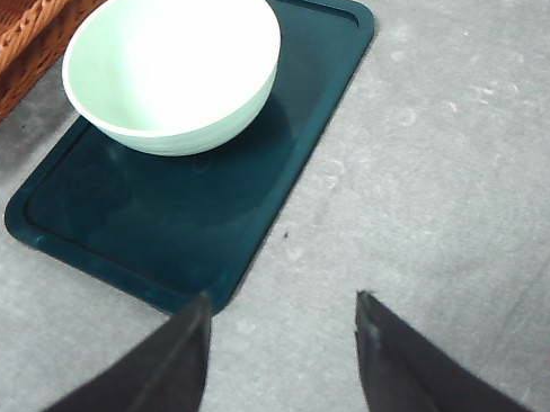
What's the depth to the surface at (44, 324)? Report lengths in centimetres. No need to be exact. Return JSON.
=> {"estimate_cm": 30}
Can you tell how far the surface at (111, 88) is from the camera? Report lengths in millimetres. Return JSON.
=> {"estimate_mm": 336}
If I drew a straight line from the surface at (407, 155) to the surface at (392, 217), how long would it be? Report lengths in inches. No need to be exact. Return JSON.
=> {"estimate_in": 2}
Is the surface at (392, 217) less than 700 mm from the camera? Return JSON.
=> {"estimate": true}
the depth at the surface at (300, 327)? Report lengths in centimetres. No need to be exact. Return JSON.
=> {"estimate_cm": 28}
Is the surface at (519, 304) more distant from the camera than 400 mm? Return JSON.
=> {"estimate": false}
